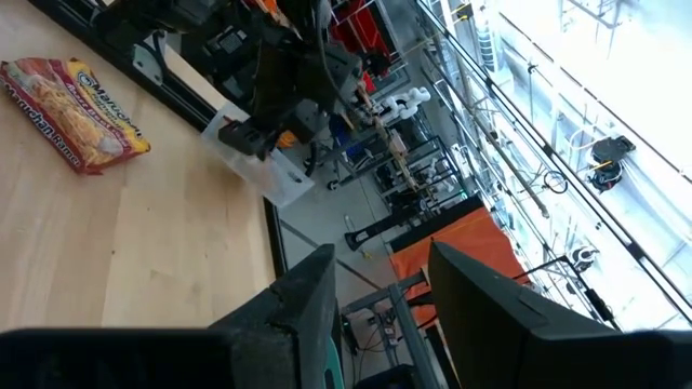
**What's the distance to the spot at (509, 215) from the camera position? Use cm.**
469.7

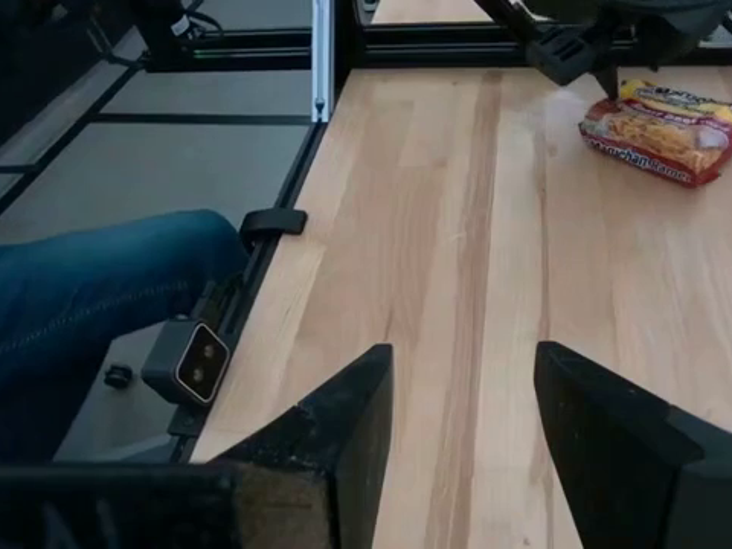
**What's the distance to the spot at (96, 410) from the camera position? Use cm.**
132.2

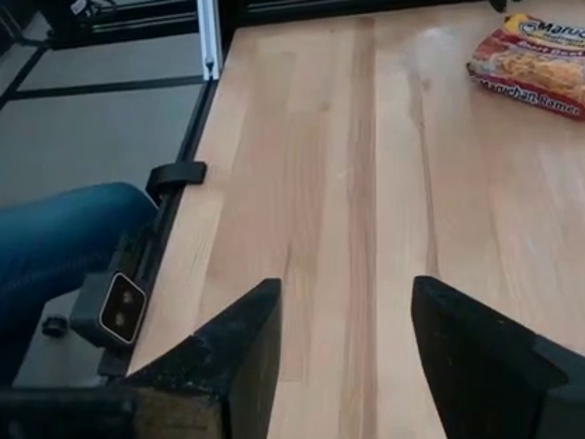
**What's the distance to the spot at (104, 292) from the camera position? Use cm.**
32.0

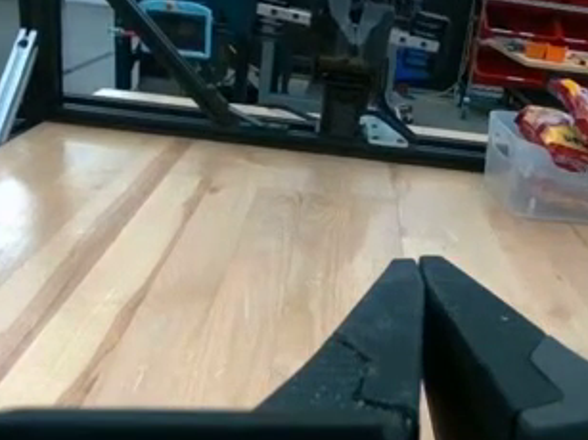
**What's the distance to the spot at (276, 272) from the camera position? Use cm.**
47.9

